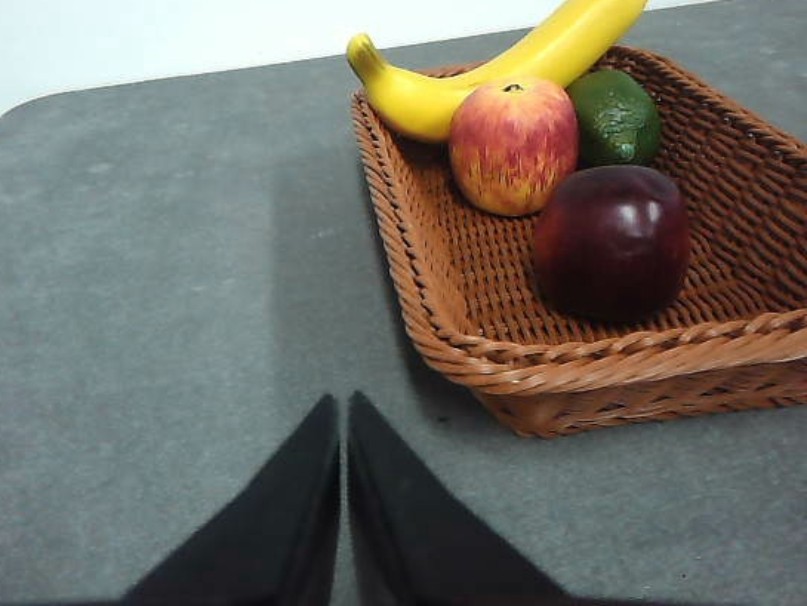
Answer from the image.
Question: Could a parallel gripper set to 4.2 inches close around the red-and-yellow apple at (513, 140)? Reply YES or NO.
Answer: YES

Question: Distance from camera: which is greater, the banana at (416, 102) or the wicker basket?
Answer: banana

